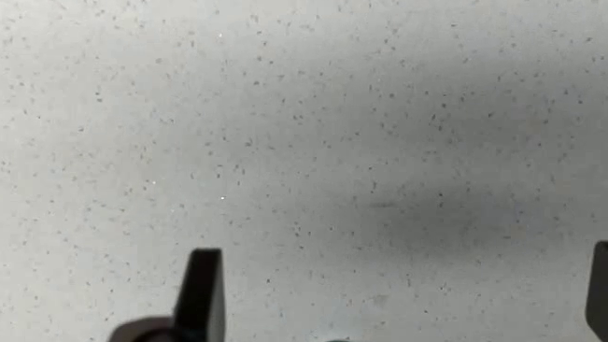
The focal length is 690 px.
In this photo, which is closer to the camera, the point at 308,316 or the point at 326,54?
the point at 326,54

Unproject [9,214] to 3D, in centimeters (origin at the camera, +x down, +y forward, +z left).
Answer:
(2.9, 44.2, 19.3)

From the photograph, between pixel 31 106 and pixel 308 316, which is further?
pixel 308 316

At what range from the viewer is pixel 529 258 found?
47.2 centimetres

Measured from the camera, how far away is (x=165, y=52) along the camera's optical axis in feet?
1.366

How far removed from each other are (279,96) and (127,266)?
15.5cm

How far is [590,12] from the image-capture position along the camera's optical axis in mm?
424

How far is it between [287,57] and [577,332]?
28.4 cm

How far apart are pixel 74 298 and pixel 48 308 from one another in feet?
0.067

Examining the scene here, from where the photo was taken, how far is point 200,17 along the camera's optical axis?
41.2cm

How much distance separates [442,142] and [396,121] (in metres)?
0.033

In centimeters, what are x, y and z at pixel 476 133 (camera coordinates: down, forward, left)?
(-2.4, 44.3, -11.0)

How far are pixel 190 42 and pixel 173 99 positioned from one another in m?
0.037

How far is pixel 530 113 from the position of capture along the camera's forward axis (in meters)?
0.441

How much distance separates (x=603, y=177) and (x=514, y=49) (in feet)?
0.350

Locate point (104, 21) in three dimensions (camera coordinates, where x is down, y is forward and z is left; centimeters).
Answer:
(-8.9, 40.8, 11.9)

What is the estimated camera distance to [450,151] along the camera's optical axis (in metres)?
0.445

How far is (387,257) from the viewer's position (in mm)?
467

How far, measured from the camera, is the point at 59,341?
0.473m

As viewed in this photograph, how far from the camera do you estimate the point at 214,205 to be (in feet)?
1.469

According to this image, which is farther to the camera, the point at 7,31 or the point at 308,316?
the point at 308,316
